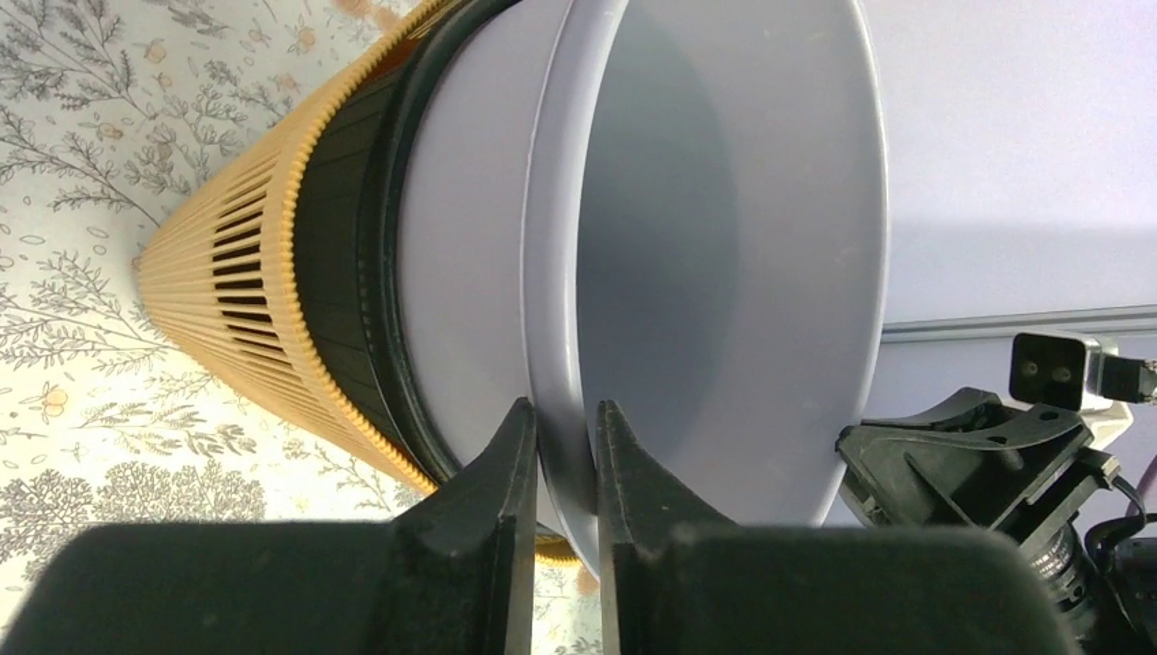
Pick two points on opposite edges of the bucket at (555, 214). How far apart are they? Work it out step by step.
Actual size: about 44.3 cm
Edges: (141, 281), (883, 281)
Size in pixels = 883 - 141 = 742 px
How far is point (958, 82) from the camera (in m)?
0.540
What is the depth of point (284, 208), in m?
0.197
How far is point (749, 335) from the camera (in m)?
0.319
